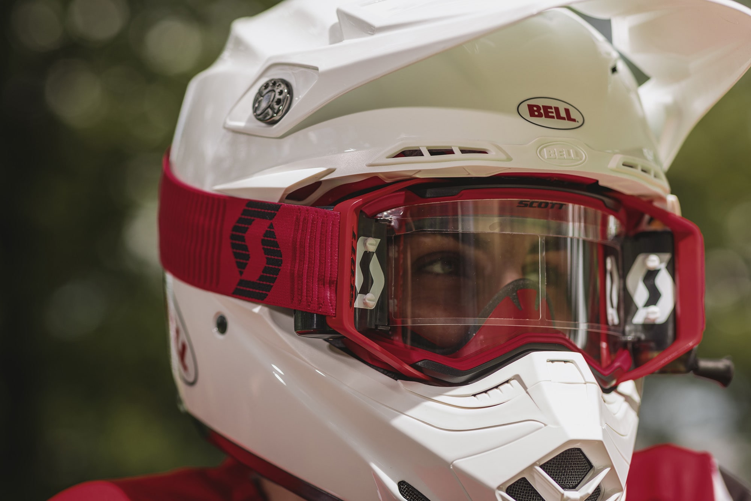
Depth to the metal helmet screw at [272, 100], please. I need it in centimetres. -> Estimated at 39.5 cm.
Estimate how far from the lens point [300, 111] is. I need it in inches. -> I'd estimate 15.0 in.
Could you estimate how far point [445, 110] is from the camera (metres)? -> Looks like 0.375 m.
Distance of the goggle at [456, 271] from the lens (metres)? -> 0.382 m or so.
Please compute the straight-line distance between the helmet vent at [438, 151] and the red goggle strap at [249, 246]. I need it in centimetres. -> I'd say 9.2 cm.
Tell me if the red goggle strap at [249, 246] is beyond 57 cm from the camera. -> no
